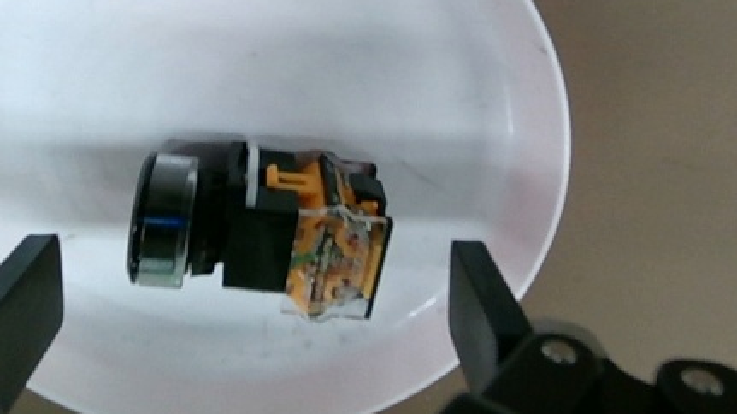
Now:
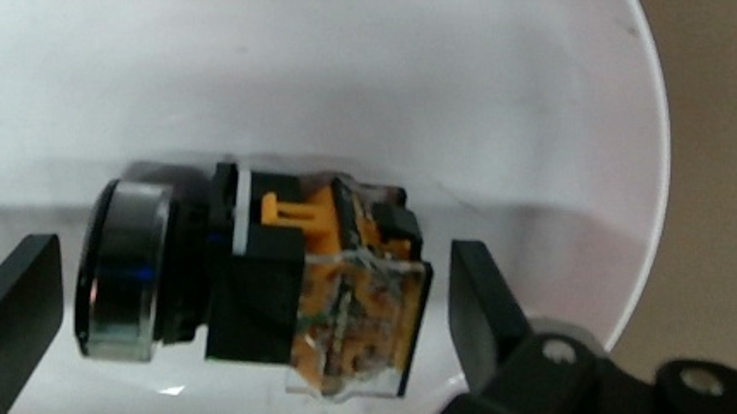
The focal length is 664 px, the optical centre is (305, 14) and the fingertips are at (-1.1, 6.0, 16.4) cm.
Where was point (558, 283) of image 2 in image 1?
[491, 231]
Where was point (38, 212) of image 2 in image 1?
[90, 175]
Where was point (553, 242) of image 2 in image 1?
[487, 200]
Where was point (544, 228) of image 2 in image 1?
[481, 191]
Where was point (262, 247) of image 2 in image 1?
[267, 203]
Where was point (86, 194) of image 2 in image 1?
[127, 159]
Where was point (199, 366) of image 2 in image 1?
[217, 292]
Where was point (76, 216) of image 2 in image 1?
[118, 175]
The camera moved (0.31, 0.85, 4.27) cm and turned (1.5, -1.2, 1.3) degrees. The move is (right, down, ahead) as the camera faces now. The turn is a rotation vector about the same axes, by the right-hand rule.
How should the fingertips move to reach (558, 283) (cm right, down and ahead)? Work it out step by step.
Same point in image 1: (491, 231)
Lens distortion: small
Without the rotation = (491, 231) rotated by (-1.5, 1.2, -1.3) degrees = (513, 247)
Shift in x = 513 − 558 = -45 px
Pixels from centre = 513 − 305 = 208 px
Depth = (focal length × move right − pixels from centre × move ahead) / shift = (664 × 0.31 − 208 × 4.27) / (-45) = (205.84 − 888.16) / (-45) = -682.32 / (-45) = 15.2 cm
Right of the camera = (x − centre x) × depth / focal length = (558 − 305) × 15.2 / 664 = 5.8 cm
Down from the camera = (y − centre y) × depth / focal length = (283 − 14) × 15.2 / 664 = 6.2 cm
From the fingertips = (right, down, depth) − fingertips = (5.8, 6.2, 15.2) − (-1.1, 6.0, 16.4) = (6.9, 0.2, -1.2) cm
Between the fingers? no
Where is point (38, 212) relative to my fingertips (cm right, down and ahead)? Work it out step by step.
Same point in image 1: (90, 175)
Lens distortion: small
Without the rotation = (90, 175) rotated by (-1.5, 1.2, -1.3) degrees = (108, 197)
Shift in x = 108 − 38 = 70 px
Pixels from centre = 108 − 305 = -197 px
Depth = (focal length × move right − pixels from centre × move ahead) / shift = (664 × 0.31 − (-197) × 4.27) / 70 = (205.84 − (-841.19)) / 70 = 1047.03 / 70 = 15.0 cm
Right of the camera = (x − centre x) × depth / focal length = (38 − 305) × 15.0 / 664 = -6.0 cm
Down from the camera = (y − centre y) × depth / focal length = (212 − 14) × 15.0 / 664 = 4.5 cm
From the fingertips = (right, down, depth) − fingertips = (-6.0, 4.5, 15.0) − (-1.1, 6.0, 16.4) = (-4.9, -1.5, -1.4) cm
Between the fingers? maybe
